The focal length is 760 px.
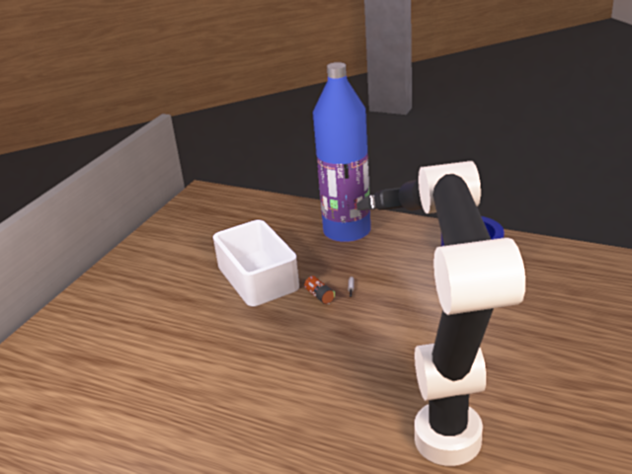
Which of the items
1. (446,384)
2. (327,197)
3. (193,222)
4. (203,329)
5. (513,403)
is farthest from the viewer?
(193,222)

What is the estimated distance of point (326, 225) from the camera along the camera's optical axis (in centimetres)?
136.2

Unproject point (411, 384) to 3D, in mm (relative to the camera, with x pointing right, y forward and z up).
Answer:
(131, 1036, -203)

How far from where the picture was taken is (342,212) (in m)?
1.325

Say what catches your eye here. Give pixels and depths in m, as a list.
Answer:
- bottle (342, 158): 1.269 m
- battery (319, 289): 1.199 m
- bin (254, 256): 1.334 m

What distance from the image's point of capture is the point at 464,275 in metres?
0.672

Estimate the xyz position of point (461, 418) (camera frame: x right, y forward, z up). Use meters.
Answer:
(0.173, 0.894, -0.215)

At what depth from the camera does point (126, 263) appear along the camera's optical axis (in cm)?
135.3

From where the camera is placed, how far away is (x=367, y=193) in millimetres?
1335

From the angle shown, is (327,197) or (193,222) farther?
(193,222)

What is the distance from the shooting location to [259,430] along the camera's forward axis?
98.8 centimetres

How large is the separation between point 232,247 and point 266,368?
0.973 feet

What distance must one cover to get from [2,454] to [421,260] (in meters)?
0.699

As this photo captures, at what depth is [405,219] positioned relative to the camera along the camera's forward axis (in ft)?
4.608

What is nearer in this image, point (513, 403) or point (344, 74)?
point (513, 403)

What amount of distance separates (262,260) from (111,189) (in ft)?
1.093

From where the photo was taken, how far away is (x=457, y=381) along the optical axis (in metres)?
0.851

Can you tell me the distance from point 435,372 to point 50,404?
552 mm
